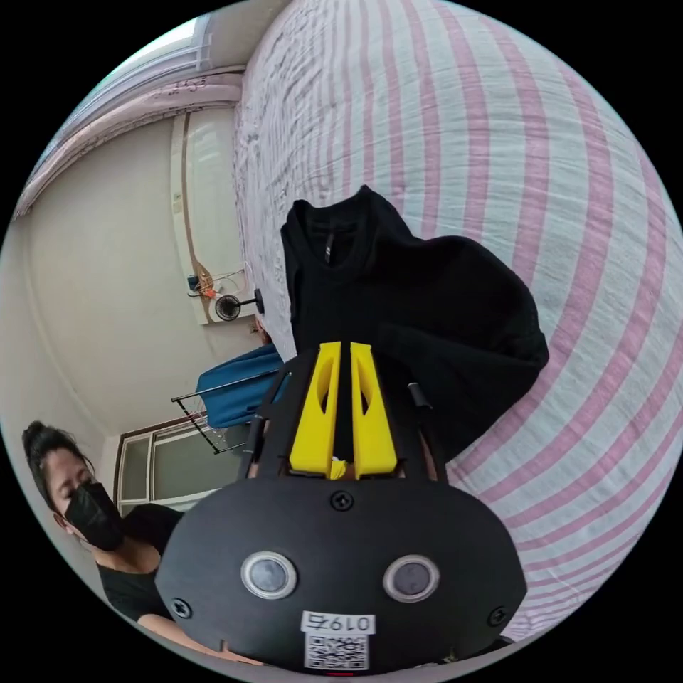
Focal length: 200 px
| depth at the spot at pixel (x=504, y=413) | 0.107 m. |
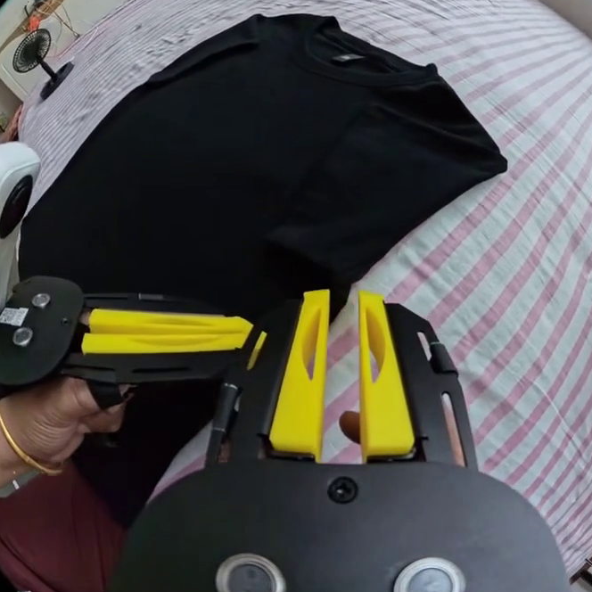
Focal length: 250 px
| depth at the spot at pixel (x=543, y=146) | 0.183 m. |
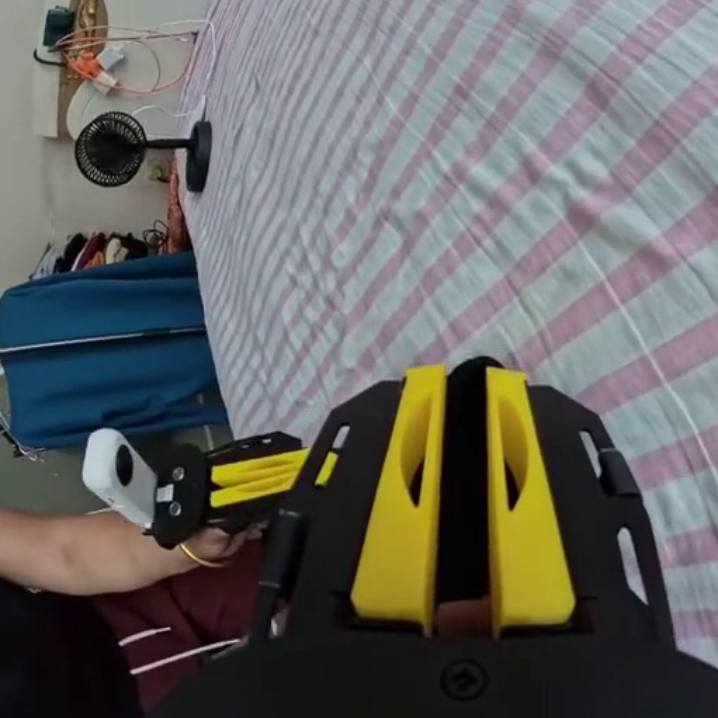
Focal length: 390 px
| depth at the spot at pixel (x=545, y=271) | 0.167 m. |
